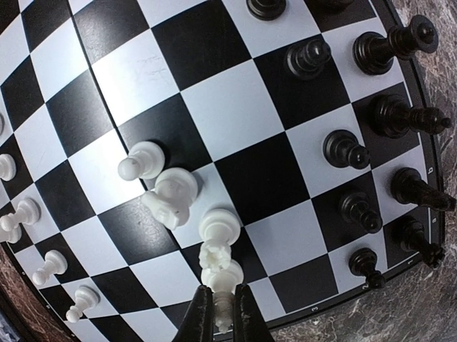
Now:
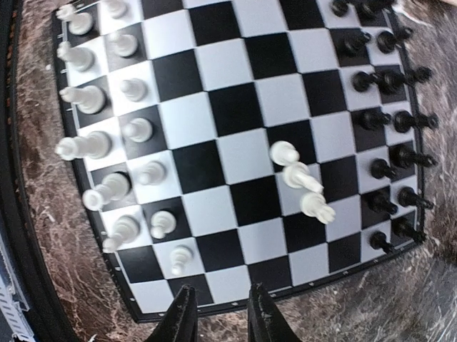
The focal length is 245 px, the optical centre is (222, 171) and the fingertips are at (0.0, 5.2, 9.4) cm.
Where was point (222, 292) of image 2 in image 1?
[149, 334]
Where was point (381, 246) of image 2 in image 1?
[363, 272]
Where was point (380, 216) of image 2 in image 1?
[360, 227]
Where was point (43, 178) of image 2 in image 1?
out of view
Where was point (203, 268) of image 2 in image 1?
[115, 310]
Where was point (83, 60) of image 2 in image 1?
out of view
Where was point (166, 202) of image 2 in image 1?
[51, 241]
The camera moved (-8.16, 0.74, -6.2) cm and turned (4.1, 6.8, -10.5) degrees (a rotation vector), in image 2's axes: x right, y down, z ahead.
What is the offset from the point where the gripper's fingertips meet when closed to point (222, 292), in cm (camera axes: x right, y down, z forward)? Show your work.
Match in image 1: (149, 334)
Lens distortion: too large to triangulate
Depth ≈ 17.6 cm
Right of the camera ≈ 0.0 cm
Down from the camera ≈ 9.5 cm
Offset = (right, down, depth) - fingertips = (0.0, 9.5, 17.6) - (0.0, 5.2, 9.4) = (0.0, 4.3, 8.2) cm
Is that point where the fingertips would close? no
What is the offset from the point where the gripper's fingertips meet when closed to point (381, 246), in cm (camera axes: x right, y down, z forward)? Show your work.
Match in image 1: (363, 272)
Lens distortion: too large to triangulate
Depth ≈ 16.2 cm
Right of the camera ≈ 12.9 cm
Down from the camera ≈ 6.0 cm
Offset = (right, down, depth) - fingertips = (12.9, 6.0, 16.2) - (0.0, 5.2, 9.4) = (12.9, 0.8, 6.8) cm
Is that point where the fingertips would close? no
